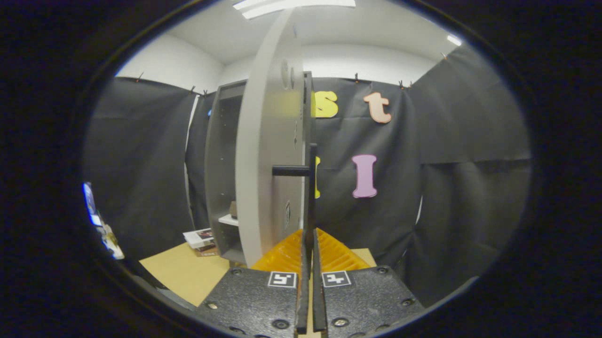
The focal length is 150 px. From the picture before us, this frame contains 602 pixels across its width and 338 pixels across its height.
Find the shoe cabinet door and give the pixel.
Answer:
[263, 155]

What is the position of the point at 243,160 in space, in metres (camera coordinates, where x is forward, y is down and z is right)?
(0.093, -0.011, -0.040)

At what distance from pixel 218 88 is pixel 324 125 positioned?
0.684 meters

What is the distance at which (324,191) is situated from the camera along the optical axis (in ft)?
3.100

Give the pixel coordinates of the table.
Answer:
(188,272)

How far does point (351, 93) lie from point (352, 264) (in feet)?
3.852

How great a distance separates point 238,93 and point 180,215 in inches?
44.35

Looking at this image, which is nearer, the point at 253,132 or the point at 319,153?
the point at 253,132

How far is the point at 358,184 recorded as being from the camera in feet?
3.012

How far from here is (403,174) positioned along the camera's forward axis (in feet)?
2.898

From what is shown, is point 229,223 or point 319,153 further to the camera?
point 319,153

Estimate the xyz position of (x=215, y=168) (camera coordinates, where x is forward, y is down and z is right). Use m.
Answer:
(0.524, -0.028, -0.348)

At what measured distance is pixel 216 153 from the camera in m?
0.520

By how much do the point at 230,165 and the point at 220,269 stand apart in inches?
23.31

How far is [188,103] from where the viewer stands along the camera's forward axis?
2.954 feet

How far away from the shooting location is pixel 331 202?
0.940 meters

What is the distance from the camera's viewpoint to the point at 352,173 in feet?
3.035

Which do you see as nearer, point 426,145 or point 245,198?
point 245,198

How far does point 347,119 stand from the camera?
3.065ft
